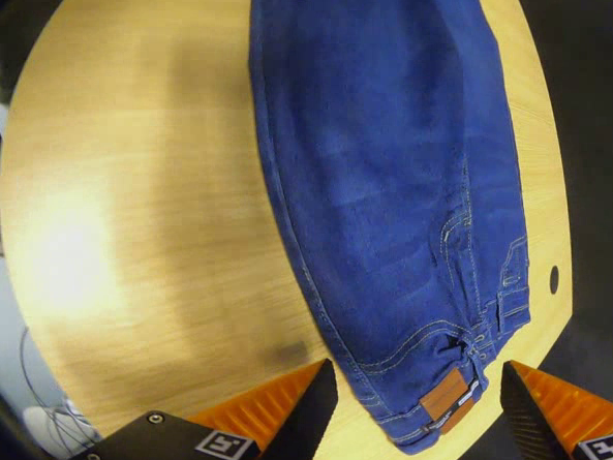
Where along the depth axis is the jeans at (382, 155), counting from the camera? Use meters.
That's 0.187 meters.
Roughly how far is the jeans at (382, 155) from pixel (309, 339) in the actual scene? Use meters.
Looks like 0.127 meters.
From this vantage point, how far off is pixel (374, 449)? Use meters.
Close to 0.195 meters.
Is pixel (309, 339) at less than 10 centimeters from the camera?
No
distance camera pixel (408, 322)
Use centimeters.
Roughly 18.7 centimeters from the viewpoint.
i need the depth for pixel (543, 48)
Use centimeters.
The depth is 42.3 centimeters.
